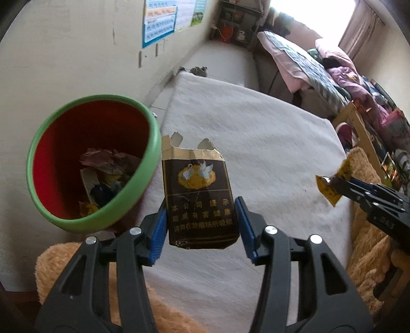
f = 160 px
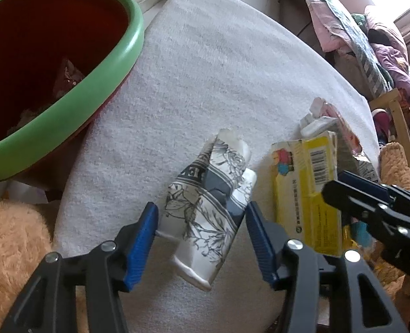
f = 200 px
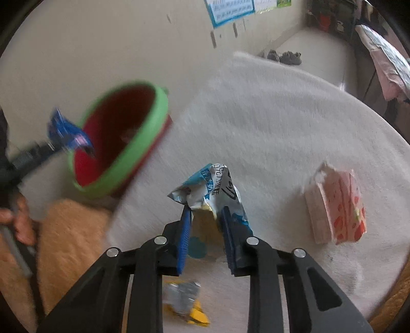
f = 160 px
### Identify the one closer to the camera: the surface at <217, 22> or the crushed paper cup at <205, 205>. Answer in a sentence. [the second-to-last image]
Of the surface at <217, 22> and the crushed paper cup at <205, 205>, nearest the camera position is the crushed paper cup at <205, 205>.

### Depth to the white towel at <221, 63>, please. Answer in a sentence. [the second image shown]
The estimated depth of the white towel at <221, 63> from the camera is 7.8 inches.

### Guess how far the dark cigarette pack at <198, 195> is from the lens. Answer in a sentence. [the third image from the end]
The depth of the dark cigarette pack at <198, 195> is 4.3 inches.

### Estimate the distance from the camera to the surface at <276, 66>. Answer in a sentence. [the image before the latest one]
The surface at <276, 66> sits 9.5 inches from the camera.

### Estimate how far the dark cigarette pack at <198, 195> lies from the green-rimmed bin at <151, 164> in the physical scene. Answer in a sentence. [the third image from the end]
A straight line from the green-rimmed bin at <151, 164> to the dark cigarette pack at <198, 195> would be 3.7 inches long.

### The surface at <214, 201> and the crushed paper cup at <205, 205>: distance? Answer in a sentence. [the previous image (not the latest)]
As the crow flies, the surface at <214, 201> to the crushed paper cup at <205, 205> is 0.2 inches.

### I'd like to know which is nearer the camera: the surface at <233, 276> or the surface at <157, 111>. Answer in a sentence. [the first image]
When the surface at <233, 276> and the surface at <157, 111> are compared by distance to the camera, the closer is the surface at <233, 276>.

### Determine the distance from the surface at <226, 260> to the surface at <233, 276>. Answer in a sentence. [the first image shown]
Measured point to point, the surface at <226, 260> and the surface at <233, 276> are 1.0 inches apart.

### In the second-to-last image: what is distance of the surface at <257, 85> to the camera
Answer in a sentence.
Seen from the camera, the surface at <257, 85> lies at a depth of 8.4 inches.

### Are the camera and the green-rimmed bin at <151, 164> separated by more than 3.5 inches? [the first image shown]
Yes

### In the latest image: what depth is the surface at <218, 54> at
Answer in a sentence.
The surface at <218, 54> is at a depth of 23.0 inches.

